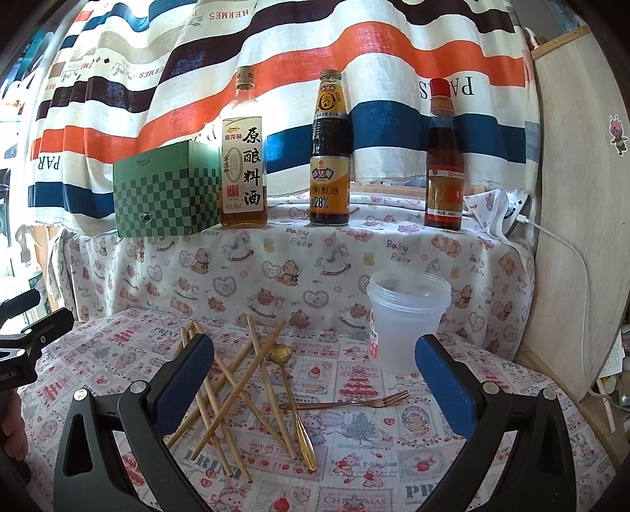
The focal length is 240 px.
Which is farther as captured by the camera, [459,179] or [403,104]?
[459,179]

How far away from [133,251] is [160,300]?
0.102 meters

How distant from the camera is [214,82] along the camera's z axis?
330 millimetres

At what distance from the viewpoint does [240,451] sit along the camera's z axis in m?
0.150

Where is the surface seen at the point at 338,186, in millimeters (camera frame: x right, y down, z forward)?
(32, -110, 324)

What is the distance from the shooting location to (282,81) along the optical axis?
0.301m

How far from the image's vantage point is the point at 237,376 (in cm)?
24.6

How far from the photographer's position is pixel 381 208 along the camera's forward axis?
404 mm

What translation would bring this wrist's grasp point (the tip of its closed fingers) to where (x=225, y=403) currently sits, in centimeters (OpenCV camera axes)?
(-8.3, 8.9, 5.5)

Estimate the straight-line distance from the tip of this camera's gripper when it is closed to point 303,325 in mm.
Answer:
230

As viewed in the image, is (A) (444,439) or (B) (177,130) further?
(B) (177,130)

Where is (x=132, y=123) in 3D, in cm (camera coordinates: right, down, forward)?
(-39.6, -30.8, 34.4)

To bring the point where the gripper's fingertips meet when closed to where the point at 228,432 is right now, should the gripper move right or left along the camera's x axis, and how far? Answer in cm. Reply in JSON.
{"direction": "left", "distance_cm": 7.4}

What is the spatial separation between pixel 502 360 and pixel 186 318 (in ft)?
1.665

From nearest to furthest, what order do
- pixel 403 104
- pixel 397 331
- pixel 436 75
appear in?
pixel 397 331 < pixel 403 104 < pixel 436 75

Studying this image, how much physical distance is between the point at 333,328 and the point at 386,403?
155mm

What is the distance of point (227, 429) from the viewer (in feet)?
0.530

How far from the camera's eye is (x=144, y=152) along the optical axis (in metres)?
0.265

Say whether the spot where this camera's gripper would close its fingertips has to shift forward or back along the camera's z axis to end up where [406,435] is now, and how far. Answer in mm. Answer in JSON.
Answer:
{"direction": "forward", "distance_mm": 37}

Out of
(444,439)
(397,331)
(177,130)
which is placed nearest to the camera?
(444,439)

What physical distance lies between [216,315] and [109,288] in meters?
0.271

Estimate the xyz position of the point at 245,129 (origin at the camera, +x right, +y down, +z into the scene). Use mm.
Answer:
(-97, -190, 290)

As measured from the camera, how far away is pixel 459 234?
0.301 meters

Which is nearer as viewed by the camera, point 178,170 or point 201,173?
point 178,170

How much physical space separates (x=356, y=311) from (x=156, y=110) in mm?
493

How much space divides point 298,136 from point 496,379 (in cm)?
45.2

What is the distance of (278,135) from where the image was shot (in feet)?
1.122
